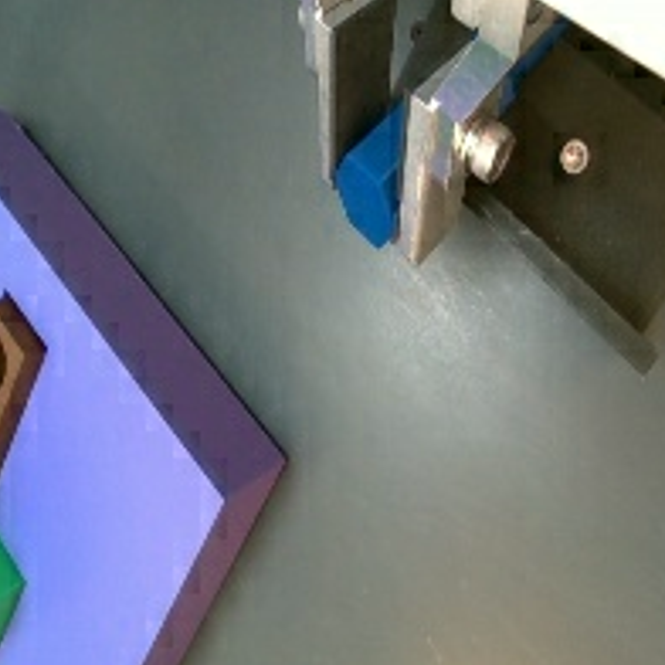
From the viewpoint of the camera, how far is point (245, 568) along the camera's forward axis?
0.268 metres

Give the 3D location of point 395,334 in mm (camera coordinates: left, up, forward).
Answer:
(-27, 0, 231)

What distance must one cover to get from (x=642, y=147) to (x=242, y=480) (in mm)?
179

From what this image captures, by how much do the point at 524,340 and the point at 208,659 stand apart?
0.653 ft

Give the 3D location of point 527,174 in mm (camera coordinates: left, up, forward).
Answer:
(-75, 45, 199)

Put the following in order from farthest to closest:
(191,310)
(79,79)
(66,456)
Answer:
(79,79) → (191,310) → (66,456)

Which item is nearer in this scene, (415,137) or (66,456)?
(415,137)

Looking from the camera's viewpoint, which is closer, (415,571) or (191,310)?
(415,571)

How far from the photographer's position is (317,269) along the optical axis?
24.4 cm

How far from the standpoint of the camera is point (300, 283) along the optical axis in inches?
9.75

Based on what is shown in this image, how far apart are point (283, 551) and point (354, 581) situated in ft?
0.121

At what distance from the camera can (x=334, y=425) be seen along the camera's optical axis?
0.245 m

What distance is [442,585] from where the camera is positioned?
22.8cm

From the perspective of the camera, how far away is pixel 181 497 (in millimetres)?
213

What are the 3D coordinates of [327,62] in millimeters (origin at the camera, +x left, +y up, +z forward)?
(1, 52, 133)

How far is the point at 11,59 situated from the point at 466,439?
0.308m

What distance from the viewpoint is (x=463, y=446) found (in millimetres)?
221

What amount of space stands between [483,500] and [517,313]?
0.059 m

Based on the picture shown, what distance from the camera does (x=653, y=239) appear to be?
183 mm

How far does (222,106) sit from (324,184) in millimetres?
63

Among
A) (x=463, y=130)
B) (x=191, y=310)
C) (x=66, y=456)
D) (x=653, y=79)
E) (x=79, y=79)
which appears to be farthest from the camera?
(x=79, y=79)

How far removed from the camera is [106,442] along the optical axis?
0.227 metres

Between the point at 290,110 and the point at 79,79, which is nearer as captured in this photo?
the point at 290,110
